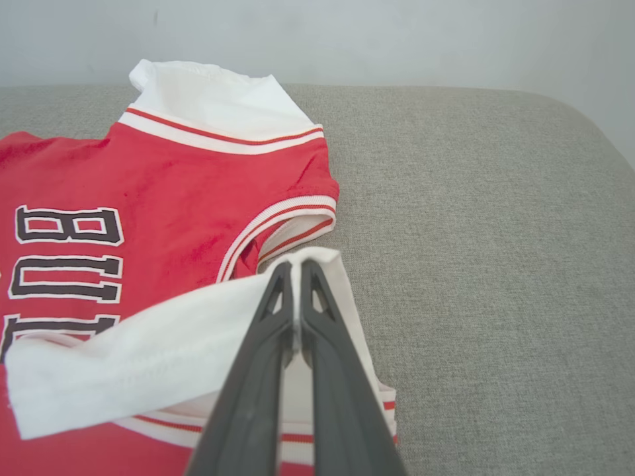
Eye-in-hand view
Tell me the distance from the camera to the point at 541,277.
0.205 metres or so.
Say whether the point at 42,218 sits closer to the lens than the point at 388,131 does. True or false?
true
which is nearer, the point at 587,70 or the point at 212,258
the point at 212,258
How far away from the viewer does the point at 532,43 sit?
0.465 metres, roughly.
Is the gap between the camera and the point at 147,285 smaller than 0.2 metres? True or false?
true
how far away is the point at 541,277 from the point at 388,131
~0.161 metres
